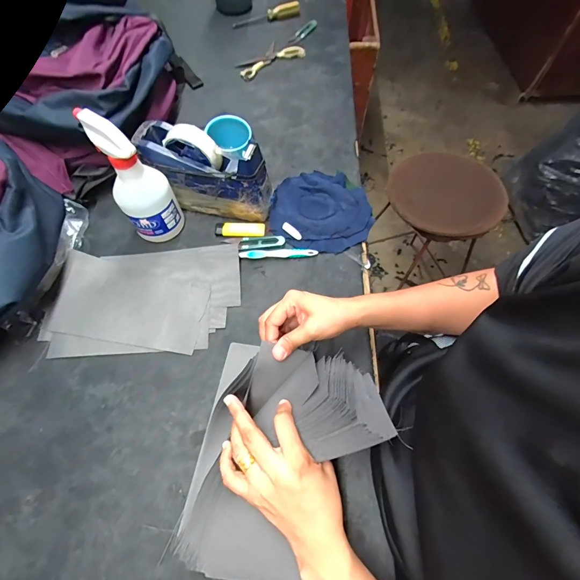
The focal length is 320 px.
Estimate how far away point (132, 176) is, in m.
0.419
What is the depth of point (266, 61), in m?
0.728
